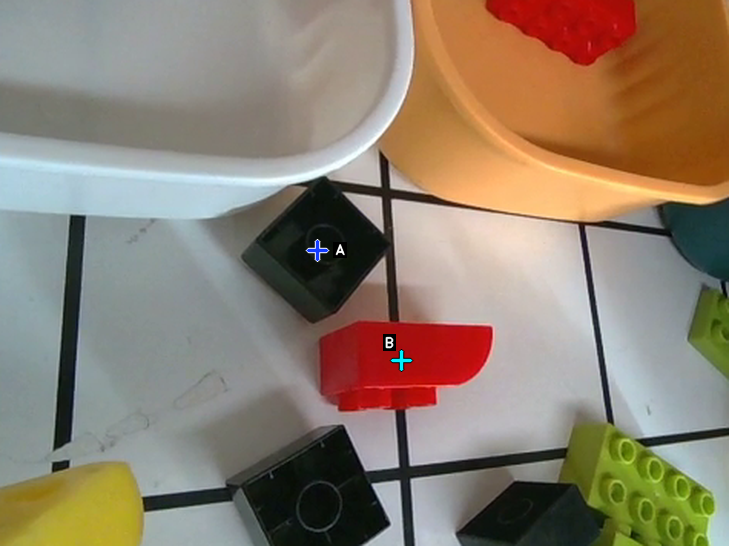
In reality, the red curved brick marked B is 1.0 inches wide.
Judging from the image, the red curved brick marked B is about 2.1 inches long.
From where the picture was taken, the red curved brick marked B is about 7.0 inches away.
